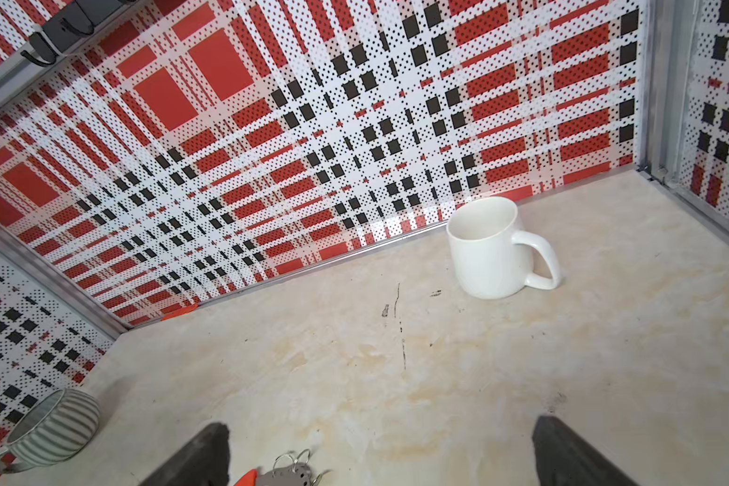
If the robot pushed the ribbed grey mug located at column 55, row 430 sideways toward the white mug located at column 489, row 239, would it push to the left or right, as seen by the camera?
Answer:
right
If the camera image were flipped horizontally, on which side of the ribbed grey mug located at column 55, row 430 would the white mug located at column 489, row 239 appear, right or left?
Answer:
left
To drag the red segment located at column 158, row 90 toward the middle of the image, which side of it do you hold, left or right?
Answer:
right
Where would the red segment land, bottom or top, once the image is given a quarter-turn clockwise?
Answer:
top
